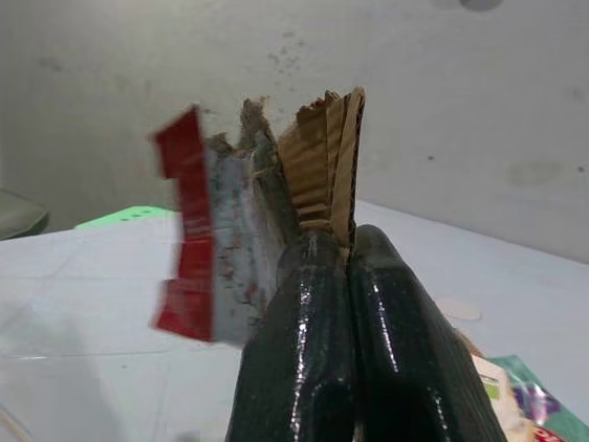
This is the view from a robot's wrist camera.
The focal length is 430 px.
Operator: which one closer to camera, the cardboard at (x=327, y=154) or the point at (x=5, y=311)?
Robot: The cardboard at (x=327, y=154).
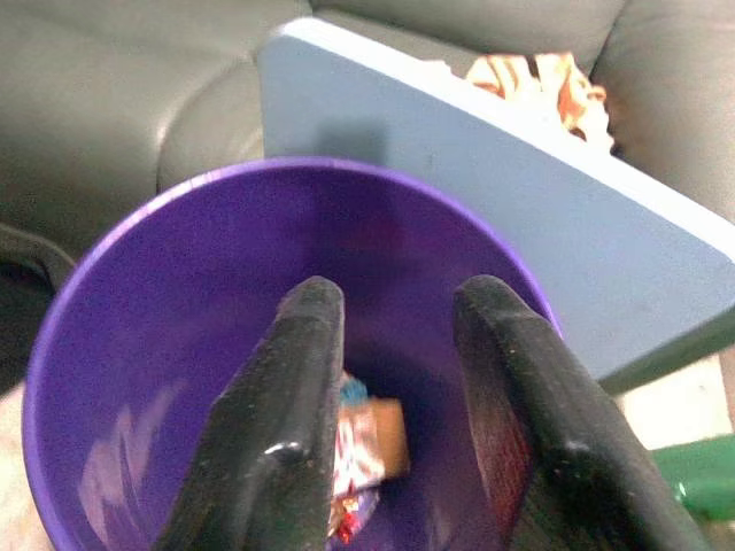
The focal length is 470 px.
Operator: which one closer to camera, the wrappers at (x=371, y=442) or the point at (x=331, y=54)?
Robot: The point at (x=331, y=54).
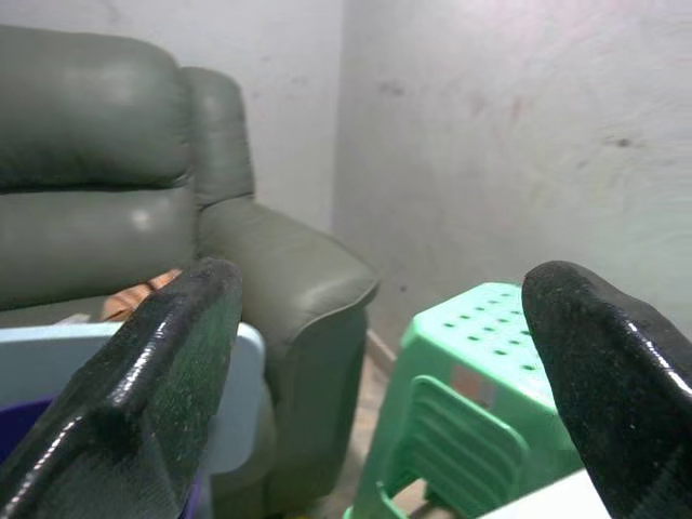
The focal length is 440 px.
Operator: which one closer to camera, the green stool at (x=476, y=399) or the point at (x=187, y=476)?
Robot: The point at (x=187, y=476).
